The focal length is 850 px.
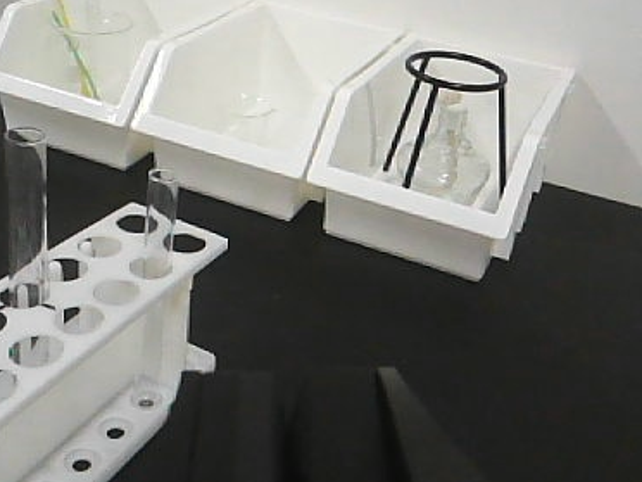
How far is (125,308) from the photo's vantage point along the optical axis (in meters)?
0.422

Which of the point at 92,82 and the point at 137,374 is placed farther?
the point at 92,82

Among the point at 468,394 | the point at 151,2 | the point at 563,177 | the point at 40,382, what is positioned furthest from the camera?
the point at 151,2

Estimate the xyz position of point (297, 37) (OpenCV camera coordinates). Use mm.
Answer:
(-23, -207, 864)

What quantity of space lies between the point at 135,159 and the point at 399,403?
677mm

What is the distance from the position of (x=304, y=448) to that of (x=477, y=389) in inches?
19.01

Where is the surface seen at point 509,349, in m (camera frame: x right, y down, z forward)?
(0.132, 0.076, 0.611)

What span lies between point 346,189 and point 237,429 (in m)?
0.553

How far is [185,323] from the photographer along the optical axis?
0.495 meters

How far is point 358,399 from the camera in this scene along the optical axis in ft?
0.363

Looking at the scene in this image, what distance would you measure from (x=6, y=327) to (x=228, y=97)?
0.452 m

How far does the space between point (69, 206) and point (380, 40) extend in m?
0.342

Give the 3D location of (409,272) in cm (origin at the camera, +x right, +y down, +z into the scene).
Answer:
(7.0, 2.5, 68.3)

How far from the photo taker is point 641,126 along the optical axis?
78.6 centimetres

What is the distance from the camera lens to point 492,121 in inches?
28.21

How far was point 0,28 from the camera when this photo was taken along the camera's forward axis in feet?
2.444

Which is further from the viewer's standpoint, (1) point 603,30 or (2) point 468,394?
(1) point 603,30

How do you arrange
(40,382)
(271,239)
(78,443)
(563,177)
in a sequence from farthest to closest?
1. (563,177)
2. (271,239)
3. (78,443)
4. (40,382)

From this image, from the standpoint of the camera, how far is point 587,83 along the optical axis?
2.581 ft

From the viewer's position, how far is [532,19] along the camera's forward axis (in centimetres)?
77.9

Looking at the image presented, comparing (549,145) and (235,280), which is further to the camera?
(549,145)

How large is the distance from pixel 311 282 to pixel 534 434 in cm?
19.5

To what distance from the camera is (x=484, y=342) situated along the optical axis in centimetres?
61.3
